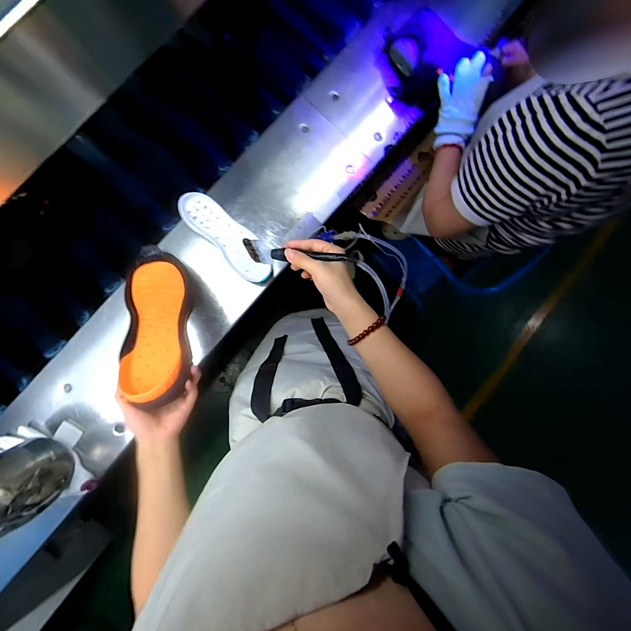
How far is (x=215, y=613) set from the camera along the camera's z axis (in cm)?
16.1

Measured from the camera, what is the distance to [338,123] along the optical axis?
0.673m

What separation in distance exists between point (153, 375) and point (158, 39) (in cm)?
71.6

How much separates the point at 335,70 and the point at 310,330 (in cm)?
59.1

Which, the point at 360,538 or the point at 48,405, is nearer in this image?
the point at 360,538

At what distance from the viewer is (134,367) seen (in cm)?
43.7

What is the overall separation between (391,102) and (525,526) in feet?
2.605

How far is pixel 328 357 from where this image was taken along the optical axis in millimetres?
514

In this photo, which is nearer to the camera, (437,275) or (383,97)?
(383,97)

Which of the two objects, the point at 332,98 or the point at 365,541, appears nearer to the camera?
the point at 365,541

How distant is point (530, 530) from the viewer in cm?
14.7

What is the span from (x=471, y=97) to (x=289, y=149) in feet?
1.248

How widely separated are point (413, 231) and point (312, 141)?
343mm

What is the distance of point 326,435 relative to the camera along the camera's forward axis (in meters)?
0.255

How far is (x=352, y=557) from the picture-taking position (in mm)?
161

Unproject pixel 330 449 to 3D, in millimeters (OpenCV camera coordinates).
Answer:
(12, 111, 235)

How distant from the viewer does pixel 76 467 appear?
580mm

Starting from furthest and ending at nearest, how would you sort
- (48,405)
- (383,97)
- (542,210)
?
(383,97), (48,405), (542,210)

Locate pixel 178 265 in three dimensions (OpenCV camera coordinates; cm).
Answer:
(-26.7, -9.7, 55.2)

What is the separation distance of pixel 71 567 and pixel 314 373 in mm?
1191

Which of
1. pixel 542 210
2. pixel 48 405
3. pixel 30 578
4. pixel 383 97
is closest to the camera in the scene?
pixel 542 210

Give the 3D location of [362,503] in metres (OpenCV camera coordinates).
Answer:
(0.030, 0.121, 0.183)

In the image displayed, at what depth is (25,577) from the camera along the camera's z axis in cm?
81.2
